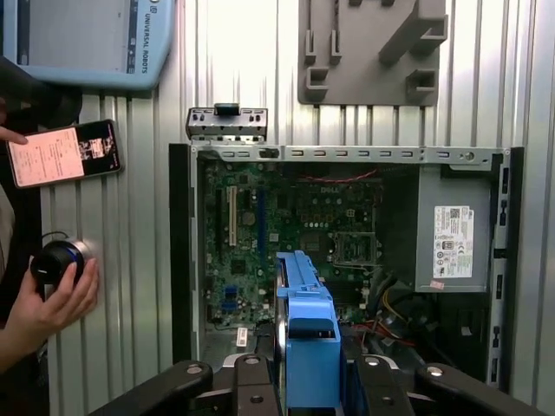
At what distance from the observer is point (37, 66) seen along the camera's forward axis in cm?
47.1

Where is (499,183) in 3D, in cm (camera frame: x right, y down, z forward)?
(22.9, -3.0, 35.0)

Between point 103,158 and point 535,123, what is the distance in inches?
25.46

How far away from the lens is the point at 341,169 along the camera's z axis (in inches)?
19.12

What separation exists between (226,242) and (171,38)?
11.67 inches

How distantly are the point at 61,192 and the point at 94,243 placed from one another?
9.1 centimetres

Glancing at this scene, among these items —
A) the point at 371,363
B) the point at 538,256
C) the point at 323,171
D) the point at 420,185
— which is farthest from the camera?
the point at 538,256

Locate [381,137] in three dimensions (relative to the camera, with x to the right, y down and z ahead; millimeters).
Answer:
(155, -112, 512)

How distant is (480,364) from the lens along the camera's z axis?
0.380 m

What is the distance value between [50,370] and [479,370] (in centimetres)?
60.6

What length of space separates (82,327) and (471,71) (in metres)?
0.710

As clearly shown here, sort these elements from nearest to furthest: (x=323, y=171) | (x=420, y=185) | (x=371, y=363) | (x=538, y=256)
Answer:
(x=371, y=363) < (x=420, y=185) < (x=323, y=171) < (x=538, y=256)

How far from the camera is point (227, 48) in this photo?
50.0cm

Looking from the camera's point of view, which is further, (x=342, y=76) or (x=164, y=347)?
(x=164, y=347)

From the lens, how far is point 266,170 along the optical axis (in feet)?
1.642

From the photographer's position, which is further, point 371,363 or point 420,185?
point 420,185

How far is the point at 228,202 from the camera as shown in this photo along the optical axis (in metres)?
0.500

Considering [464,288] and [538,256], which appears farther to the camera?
[538,256]

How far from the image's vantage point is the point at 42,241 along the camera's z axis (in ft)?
1.691

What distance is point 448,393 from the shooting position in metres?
0.096

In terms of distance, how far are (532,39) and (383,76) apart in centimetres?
23.1

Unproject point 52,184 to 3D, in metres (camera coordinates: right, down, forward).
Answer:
(-0.341, -0.043, 0.515)

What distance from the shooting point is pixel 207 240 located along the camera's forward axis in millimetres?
506
